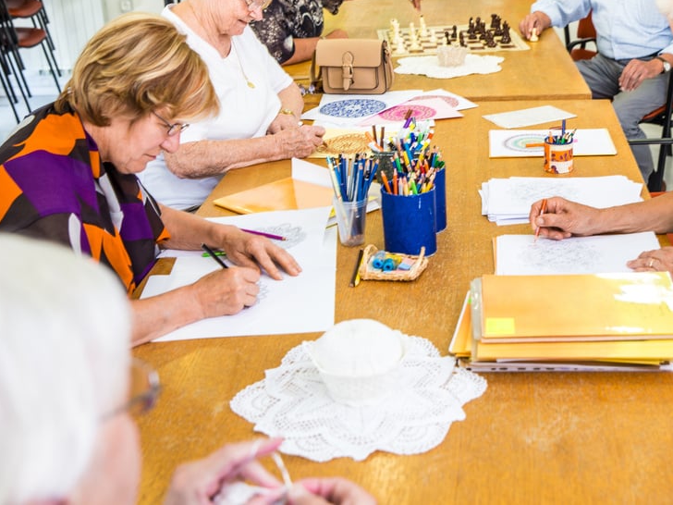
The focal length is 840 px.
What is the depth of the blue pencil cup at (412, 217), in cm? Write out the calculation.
Opposite edges: (430, 189), (430, 256)
Physical span ≈ 12.6 cm
Apparent span = 256 − 189 = 67 px
Distance = focal length × physical span ÷ apparent span = 840 × 12.6 ÷ 67 = 158.0 cm
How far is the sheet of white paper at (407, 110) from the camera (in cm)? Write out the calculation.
Opposite edges: (365, 122), (460, 112)
Physical span ≈ 28.9 cm
Apparent span = √((460 − 365)² + (122 − 112)²) = 96 px
Distance = focal length × physical span ÷ apparent span = 840 × 28.9 ÷ 96 = 252.9 cm
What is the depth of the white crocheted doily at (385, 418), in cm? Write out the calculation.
Opposite edges: (229, 402), (486, 389)
Physical span ≈ 36.2 cm
Apparent span = √((486 − 229)² + (402 − 389)²) = 257 px
Distance = focal length × physical span ÷ apparent span = 840 × 36.2 ÷ 257 = 118.3 cm
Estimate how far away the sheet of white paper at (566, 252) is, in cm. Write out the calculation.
Opposite edges: (493, 248), (660, 246)
Physical span ≈ 32.2 cm
Apparent span = √((660 − 493)² + (248 − 246)²) = 167 px
Distance = focal length × physical span ÷ apparent span = 840 × 32.2 ÷ 167 = 162.0 cm
